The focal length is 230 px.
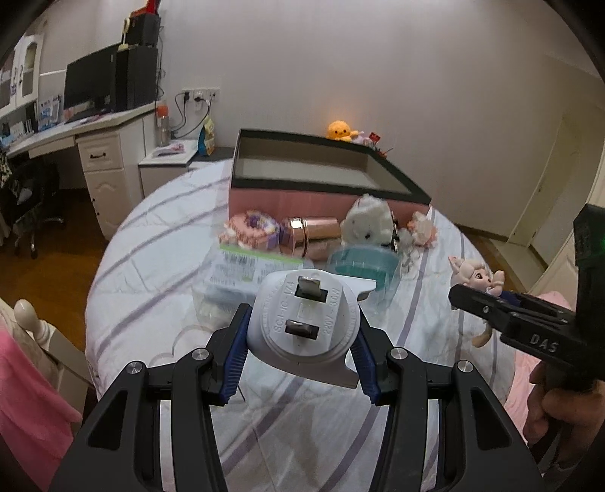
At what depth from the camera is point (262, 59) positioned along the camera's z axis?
1.011 meters

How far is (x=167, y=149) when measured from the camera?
3.389 feet

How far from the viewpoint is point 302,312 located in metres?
0.085

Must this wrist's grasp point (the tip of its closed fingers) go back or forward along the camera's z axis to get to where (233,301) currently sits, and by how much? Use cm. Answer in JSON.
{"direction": "forward", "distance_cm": 2.6}

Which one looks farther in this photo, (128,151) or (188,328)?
(128,151)

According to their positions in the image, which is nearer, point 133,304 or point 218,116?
point 133,304

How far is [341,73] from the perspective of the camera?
1102mm

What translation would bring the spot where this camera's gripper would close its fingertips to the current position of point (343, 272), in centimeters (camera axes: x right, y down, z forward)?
(4.2, -1.4, 7.6)

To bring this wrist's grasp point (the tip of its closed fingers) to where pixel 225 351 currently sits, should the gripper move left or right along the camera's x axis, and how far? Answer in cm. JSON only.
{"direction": "left", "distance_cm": 2.6}

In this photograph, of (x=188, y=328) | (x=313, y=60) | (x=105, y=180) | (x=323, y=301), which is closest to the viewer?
(x=323, y=301)

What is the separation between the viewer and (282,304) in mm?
88

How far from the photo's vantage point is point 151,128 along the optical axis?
1.018m

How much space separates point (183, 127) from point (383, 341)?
5.197 feet

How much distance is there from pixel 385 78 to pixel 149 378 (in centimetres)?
166.1

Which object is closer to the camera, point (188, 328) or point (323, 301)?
point (323, 301)

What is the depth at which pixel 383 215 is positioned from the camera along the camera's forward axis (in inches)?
8.91

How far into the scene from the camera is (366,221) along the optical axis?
22.7cm

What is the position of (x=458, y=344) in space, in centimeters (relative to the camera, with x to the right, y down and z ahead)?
(16.5, 9.7, 18.1)

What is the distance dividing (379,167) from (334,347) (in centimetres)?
43.2

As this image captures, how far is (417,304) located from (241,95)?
4.694 feet

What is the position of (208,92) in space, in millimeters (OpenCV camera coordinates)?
(-537, -943, 1103)

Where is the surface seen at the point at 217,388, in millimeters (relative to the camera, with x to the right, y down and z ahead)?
(-26, 45, 62)

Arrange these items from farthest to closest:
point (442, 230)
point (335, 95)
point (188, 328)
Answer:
1. point (335, 95)
2. point (442, 230)
3. point (188, 328)

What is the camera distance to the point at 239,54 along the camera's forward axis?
0.971 meters

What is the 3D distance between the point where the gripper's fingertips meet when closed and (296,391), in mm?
61

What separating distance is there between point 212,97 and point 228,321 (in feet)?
4.746

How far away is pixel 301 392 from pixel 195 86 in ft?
5.100
